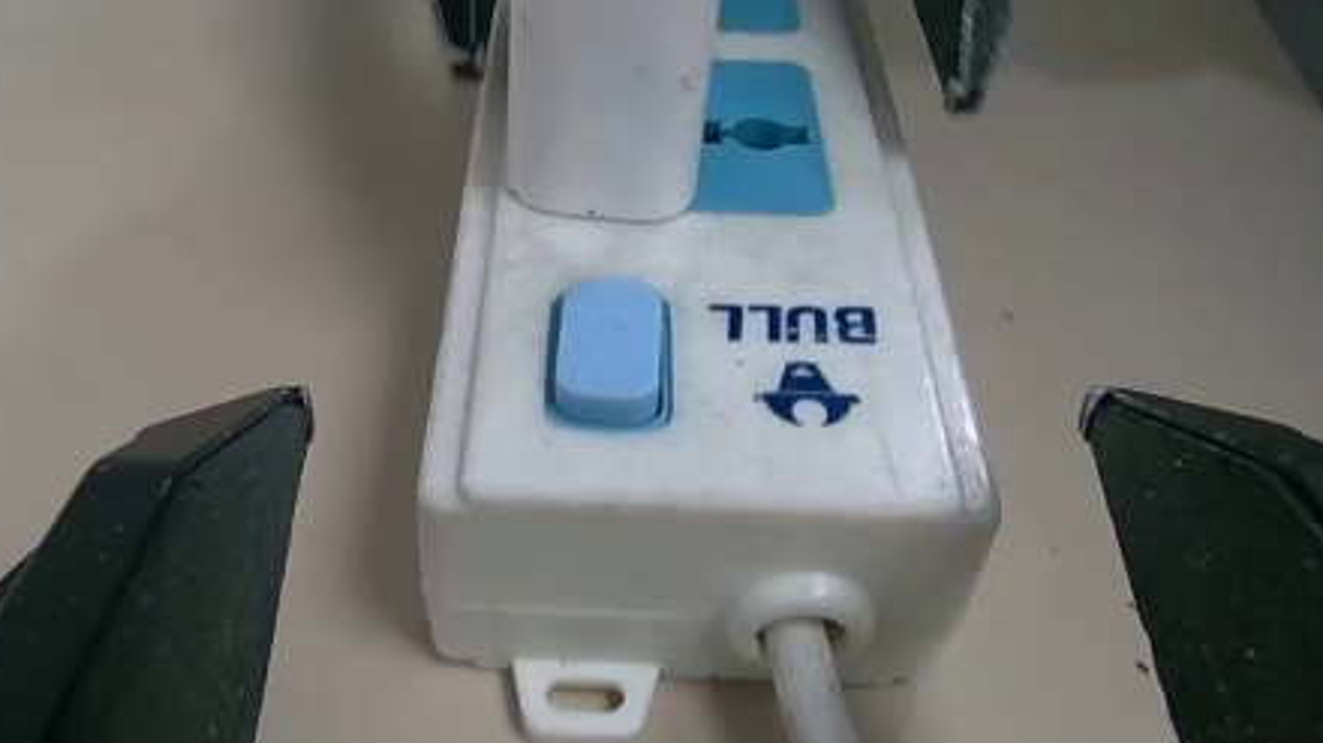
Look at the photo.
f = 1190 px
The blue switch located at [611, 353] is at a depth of 11.8 centimeters.
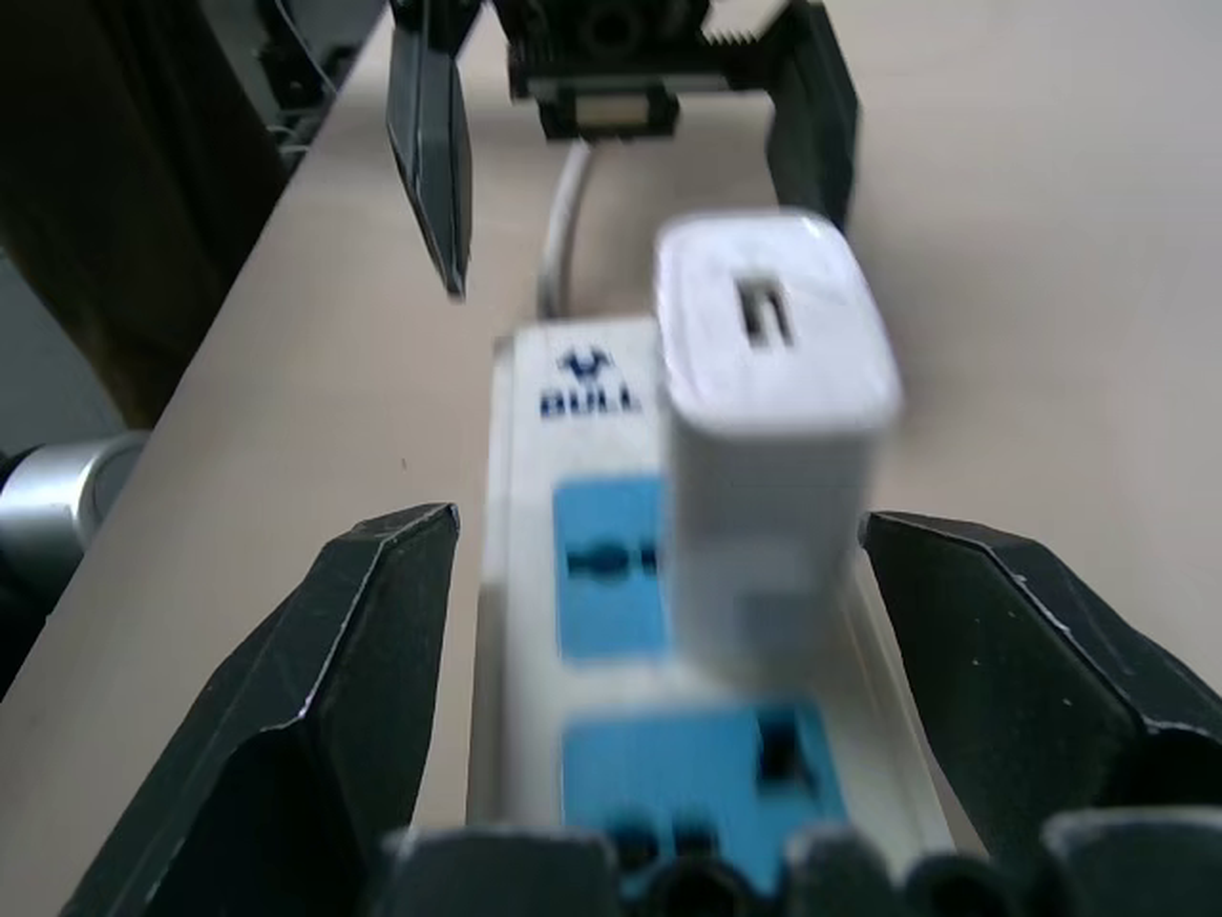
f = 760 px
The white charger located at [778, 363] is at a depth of 8.0 centimeters.
